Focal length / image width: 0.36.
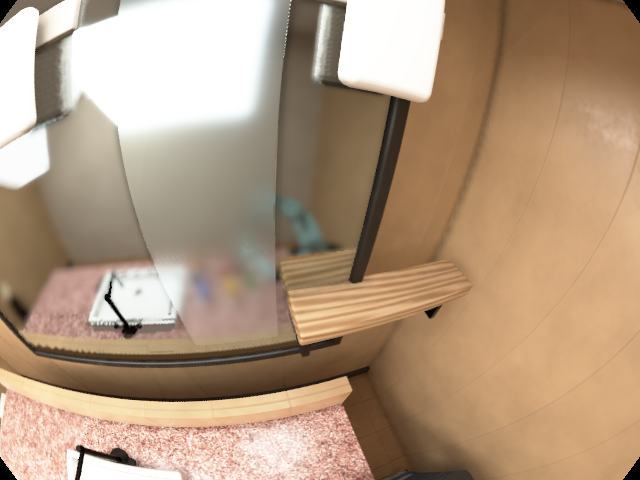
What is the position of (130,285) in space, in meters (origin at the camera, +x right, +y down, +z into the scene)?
(-0.448, 0.108, 0.416)

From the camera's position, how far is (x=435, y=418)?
3.231ft

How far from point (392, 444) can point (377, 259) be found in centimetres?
161.5

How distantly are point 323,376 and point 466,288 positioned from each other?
4.653ft

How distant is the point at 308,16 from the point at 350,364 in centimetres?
192.6

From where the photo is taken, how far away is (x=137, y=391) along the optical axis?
1112 millimetres

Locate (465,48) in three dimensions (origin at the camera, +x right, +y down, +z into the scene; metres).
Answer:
(0.477, -0.628, 0.471)

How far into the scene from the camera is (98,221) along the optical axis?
0.309 metres

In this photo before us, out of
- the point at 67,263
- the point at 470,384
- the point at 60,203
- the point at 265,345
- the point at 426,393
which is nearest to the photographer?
the point at 60,203

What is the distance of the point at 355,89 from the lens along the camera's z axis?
33.7 centimetres

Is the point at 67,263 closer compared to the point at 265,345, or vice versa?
the point at 67,263

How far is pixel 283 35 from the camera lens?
9.70 inches

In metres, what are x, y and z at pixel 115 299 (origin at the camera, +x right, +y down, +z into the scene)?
(-0.524, 0.152, 0.421)

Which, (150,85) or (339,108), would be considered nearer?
(150,85)

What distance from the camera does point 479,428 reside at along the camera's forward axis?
0.675 m

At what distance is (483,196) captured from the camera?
0.751m

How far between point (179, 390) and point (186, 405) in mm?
890

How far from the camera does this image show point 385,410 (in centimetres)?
153.3

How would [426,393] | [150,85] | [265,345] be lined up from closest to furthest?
[150,85], [265,345], [426,393]

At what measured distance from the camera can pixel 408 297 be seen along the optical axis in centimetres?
60.4

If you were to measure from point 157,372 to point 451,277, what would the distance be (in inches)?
62.91

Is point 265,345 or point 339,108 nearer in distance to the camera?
point 339,108

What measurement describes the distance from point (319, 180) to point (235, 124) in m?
0.184
